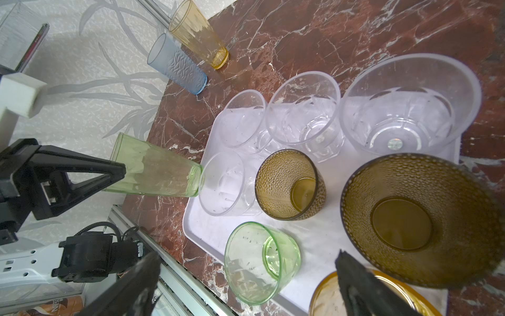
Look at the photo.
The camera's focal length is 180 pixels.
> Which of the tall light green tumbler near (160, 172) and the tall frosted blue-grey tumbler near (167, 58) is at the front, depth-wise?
The tall light green tumbler
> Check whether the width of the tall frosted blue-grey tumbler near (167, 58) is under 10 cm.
Yes
